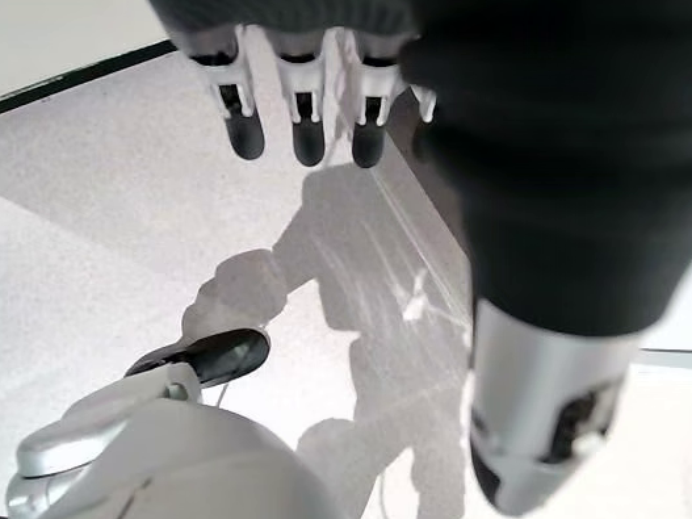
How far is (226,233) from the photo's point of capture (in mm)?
608

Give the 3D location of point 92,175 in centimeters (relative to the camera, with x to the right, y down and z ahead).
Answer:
(-36.2, -11.8, 59.1)

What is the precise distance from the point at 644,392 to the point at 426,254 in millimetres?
433

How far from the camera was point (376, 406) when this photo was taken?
0.58 metres

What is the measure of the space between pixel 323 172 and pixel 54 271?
1.337ft

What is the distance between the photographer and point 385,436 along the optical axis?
57.1 centimetres

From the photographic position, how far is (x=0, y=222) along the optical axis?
548 mm

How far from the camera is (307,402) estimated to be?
1.841ft

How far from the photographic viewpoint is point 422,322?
24.89 inches

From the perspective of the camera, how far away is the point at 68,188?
579mm

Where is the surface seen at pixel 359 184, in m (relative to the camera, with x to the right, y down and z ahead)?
(0.021, -0.121, 0.675)

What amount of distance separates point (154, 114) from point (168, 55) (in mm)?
103

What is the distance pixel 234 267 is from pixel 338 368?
21.4 cm

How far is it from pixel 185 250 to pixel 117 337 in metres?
0.15

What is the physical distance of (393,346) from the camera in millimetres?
611

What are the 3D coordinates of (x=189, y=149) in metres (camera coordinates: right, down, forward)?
(-0.237, -0.165, 0.631)

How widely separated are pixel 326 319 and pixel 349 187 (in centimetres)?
22.1

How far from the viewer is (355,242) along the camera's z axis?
25.44 inches
